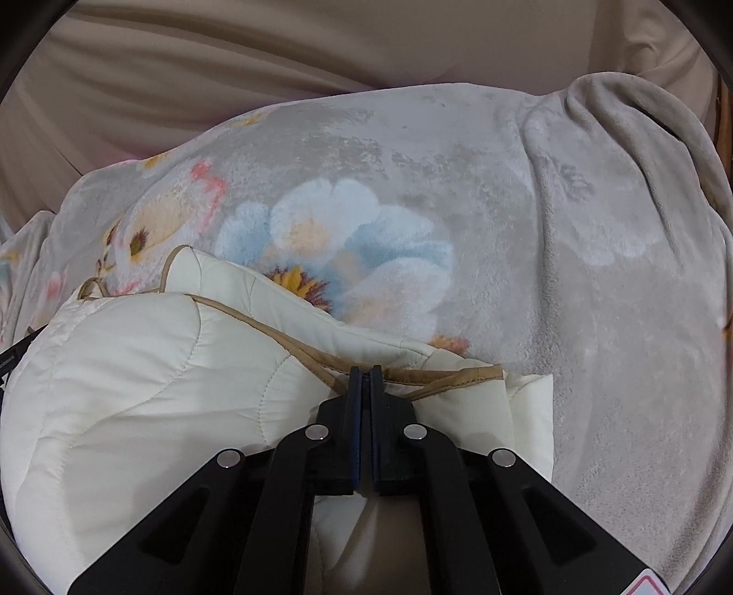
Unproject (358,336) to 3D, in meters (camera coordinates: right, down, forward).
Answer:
(-0.004, 0.014, 0.131)

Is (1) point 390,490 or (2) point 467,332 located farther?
(2) point 467,332

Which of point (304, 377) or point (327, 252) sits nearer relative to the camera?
point (304, 377)

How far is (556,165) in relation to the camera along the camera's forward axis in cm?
17.5

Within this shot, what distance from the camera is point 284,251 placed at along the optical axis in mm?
172

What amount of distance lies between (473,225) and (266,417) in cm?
15.6

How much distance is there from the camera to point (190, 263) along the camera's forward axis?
15.7 cm

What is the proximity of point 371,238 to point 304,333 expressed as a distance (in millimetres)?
71

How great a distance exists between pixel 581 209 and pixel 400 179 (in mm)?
138

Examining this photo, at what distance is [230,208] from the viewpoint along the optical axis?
0.20m

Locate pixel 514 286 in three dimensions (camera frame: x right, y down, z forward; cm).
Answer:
(7.9, -1.1, 13.7)

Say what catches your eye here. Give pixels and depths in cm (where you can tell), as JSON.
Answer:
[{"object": "blanket", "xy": [571, 274], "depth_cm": 13.1}, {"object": "garment", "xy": [137, 389]}, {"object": "curtain", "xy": [229, 67]}]

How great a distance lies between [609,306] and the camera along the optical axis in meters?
0.12

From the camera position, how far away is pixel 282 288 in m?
0.15

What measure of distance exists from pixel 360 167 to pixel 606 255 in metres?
0.19

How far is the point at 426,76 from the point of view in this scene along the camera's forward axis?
27.5 cm

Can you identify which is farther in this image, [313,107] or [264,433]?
[313,107]

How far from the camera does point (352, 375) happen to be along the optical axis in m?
0.11
